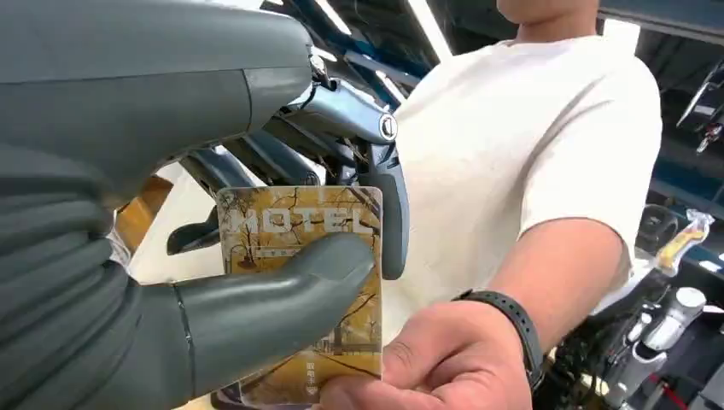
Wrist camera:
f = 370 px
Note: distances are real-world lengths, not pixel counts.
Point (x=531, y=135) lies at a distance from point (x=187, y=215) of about 0.459 m.
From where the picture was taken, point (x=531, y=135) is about 0.477 m away.
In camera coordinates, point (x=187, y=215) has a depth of 0.484 m.
